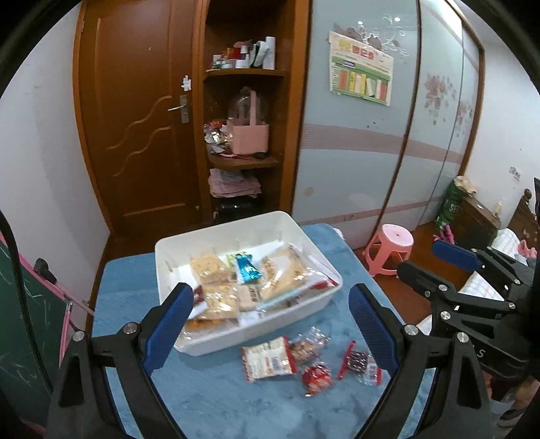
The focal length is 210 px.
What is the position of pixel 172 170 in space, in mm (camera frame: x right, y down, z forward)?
(-671, -415, 1312)

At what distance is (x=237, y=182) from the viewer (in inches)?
46.97

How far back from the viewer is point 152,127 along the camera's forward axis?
3.536 feet

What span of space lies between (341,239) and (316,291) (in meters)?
0.252

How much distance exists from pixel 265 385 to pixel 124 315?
319 millimetres

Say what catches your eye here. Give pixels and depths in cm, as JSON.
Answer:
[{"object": "white packet", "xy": [267, 363], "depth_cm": 28.6}, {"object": "table", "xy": [216, 398], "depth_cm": 24.5}]

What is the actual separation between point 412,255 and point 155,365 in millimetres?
1927

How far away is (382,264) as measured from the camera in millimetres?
1229

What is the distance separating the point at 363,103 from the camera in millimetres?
772

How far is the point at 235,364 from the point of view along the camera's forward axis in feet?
0.982

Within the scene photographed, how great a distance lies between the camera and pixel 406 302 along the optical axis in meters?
1.120

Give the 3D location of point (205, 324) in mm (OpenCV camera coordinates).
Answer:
(-109, 167, 325)

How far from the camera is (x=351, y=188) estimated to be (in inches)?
42.92

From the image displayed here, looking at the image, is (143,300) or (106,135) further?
(106,135)

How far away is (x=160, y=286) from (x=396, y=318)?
0.355 metres

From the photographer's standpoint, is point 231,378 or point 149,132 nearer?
point 231,378

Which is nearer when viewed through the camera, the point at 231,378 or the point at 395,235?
the point at 231,378

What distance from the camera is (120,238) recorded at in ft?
4.627
